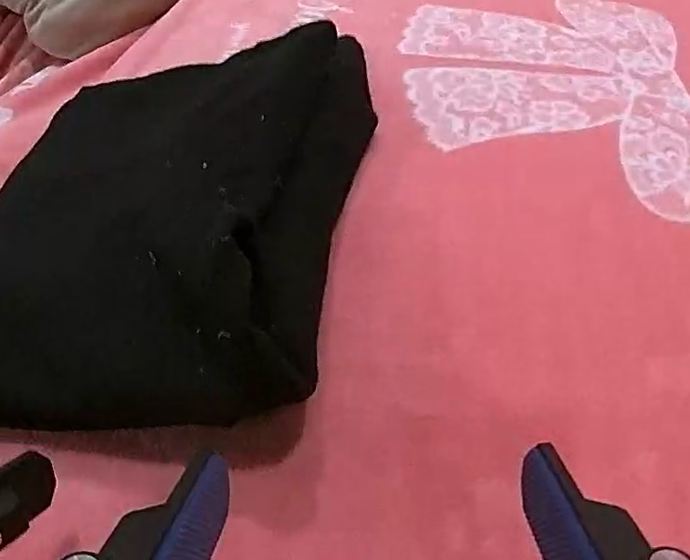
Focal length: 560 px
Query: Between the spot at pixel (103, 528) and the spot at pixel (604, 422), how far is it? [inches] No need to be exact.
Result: Just about 8 in.
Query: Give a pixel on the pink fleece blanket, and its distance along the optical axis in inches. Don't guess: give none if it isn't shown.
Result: (556, 354), 8 in
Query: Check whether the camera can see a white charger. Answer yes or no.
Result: No
